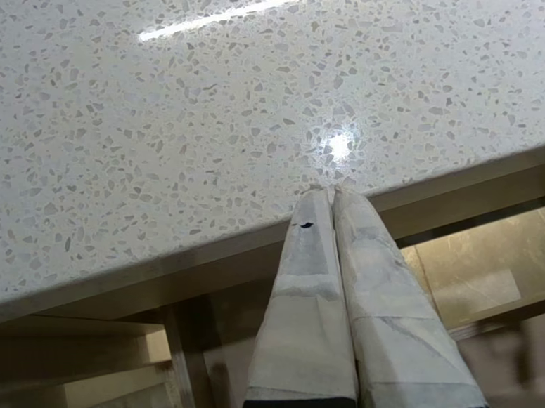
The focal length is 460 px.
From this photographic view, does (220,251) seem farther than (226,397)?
No

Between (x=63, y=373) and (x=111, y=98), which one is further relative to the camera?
(x=63, y=373)

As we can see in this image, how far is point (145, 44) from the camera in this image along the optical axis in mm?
212

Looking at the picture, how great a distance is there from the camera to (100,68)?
0.210 m

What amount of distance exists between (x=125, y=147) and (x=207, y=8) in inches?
3.03

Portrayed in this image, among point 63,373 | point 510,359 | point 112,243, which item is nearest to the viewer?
point 112,243

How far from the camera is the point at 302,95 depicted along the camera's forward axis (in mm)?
199

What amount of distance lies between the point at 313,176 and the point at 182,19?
0.323 feet

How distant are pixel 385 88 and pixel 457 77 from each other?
0.106 feet

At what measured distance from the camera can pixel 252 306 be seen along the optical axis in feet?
2.436

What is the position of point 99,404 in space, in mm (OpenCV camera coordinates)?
(-241, 281, 621)

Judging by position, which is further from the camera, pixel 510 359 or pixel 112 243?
pixel 510 359

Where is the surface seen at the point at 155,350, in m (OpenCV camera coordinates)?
(-0.213, 0.268, 0.811)

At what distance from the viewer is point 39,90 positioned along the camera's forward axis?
8.26 inches

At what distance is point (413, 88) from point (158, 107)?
11.2 centimetres

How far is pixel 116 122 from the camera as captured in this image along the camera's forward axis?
7.95 inches

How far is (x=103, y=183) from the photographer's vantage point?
0.639ft

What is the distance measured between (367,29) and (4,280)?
19.0 cm

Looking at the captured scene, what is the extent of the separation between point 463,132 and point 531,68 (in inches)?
1.80

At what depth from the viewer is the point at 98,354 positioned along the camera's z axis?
59.9 centimetres

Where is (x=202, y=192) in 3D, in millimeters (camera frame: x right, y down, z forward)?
(-29, -4, 190)

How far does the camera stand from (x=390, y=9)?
0.210m

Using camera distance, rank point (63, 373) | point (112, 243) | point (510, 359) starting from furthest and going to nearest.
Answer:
point (510, 359)
point (63, 373)
point (112, 243)
